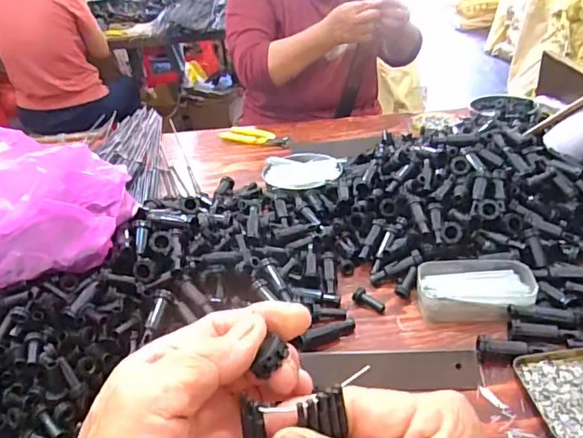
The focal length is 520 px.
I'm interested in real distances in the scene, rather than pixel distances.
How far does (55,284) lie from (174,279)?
0.405 ft

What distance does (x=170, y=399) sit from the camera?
0.628 feet

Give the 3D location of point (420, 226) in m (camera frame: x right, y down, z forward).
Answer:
(0.157, 0.009, 0.630)

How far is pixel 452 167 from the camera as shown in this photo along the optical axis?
2.272ft

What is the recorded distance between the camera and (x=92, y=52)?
185.3 centimetres

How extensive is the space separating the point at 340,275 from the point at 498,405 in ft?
0.77

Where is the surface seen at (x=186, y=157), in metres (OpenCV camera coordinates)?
(-0.204, -0.119, 1.009)

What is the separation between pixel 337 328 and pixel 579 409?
230 millimetres

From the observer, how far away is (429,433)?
8.12 inches

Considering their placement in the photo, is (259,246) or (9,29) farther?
(9,29)

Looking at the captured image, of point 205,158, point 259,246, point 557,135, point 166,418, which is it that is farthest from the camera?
point 205,158

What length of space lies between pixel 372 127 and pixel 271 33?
1.158ft

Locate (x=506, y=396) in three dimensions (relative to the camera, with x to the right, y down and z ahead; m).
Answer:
(0.197, 0.162, 0.473)

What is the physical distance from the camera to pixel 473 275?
0.60 meters

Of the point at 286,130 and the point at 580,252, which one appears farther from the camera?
the point at 286,130

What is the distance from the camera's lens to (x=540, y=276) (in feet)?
1.89

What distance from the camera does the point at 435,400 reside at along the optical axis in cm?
21.6

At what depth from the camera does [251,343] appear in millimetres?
217

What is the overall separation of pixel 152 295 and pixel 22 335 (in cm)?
12.8

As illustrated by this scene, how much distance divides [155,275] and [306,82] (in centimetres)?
82.1

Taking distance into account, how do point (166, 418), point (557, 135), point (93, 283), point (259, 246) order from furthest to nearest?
point (557, 135) → point (259, 246) → point (93, 283) → point (166, 418)

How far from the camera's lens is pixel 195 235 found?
59.8cm

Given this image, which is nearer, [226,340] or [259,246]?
[226,340]
